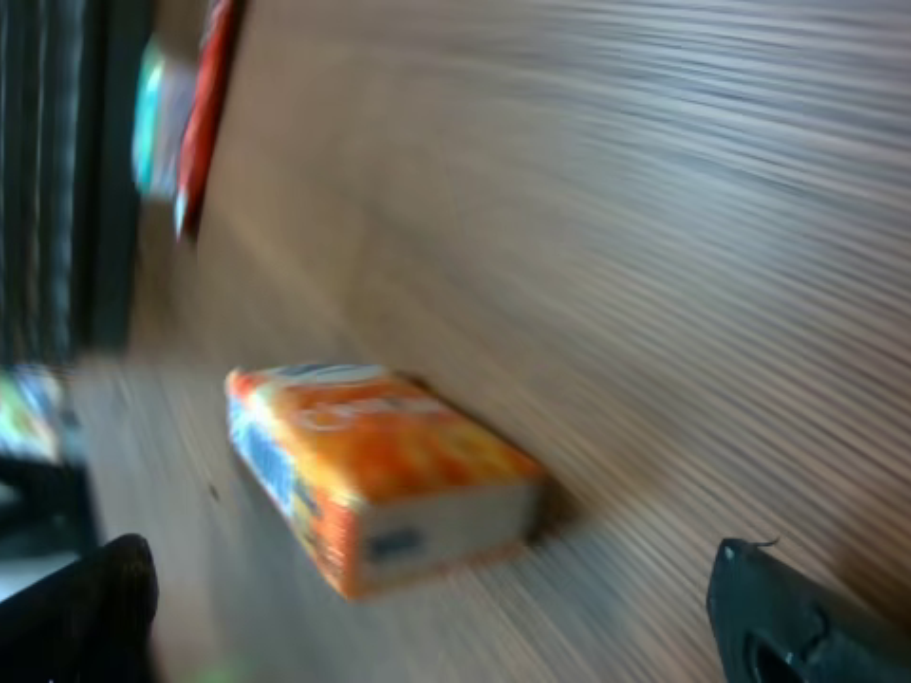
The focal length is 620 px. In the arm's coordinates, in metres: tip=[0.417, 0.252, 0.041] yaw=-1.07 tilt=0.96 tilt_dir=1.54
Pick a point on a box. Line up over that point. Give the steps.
Box: at (403, 490)
Where the gripper would land: (621, 511)
Gap right in the image ≈ -0.024 m
Gap up in the image ≈ 0.006 m
Image right, in the arm's axes = (cos(yaw), sin(yaw)) = (cos(-1.07), sin(-1.07)) = (0.480, -0.877)
Image up, in the arm's axes = (-sin(yaw), cos(yaw)) = (0.877, 0.480)
Move = gap right × image right + gap up × image up = -0.024 × (0.480, -0.877) + 0.006 × (0.877, 0.480) = (-0.006, 0.024) m
Target = tip + move = (0.417, 0.252) + (-0.006, 0.024) = (0.411, 0.276) m
Length of the move = √((-0.006)² + 0.024²) = 0.025 m
Already lined up (within 0.02 m)? 0.025 ≥ 0.02, so no
